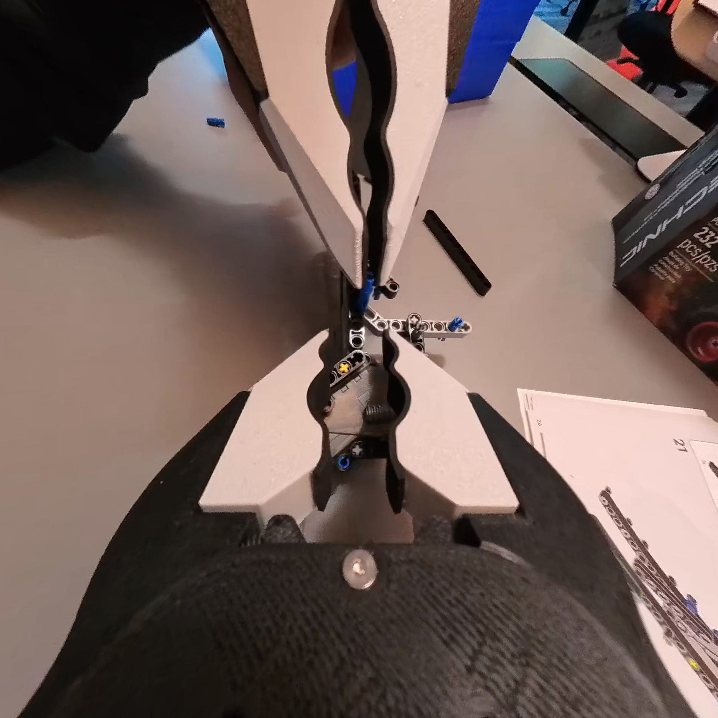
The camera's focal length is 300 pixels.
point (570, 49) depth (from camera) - 48.4 cm.
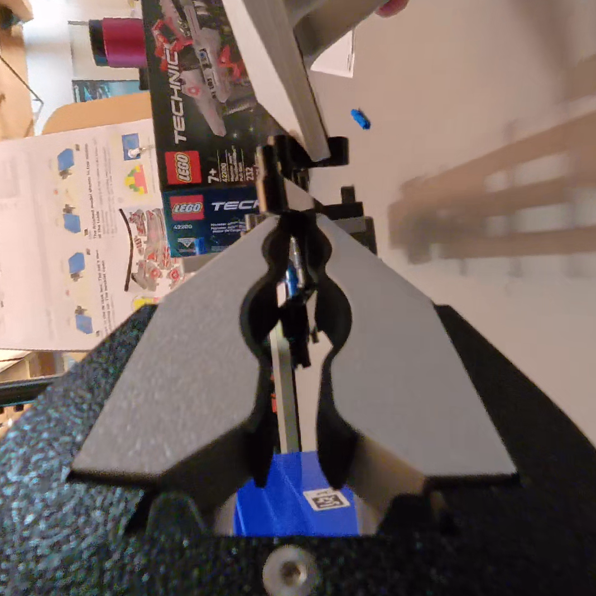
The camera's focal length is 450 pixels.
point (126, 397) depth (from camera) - 7.6 cm.
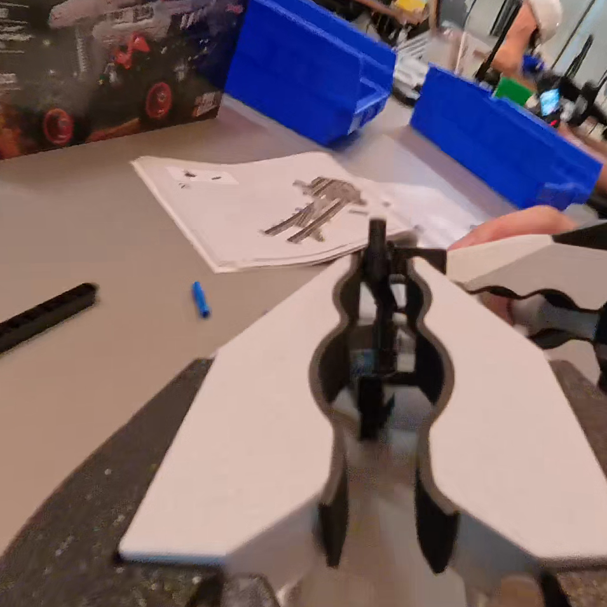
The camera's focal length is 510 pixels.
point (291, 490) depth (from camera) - 7.2 cm.
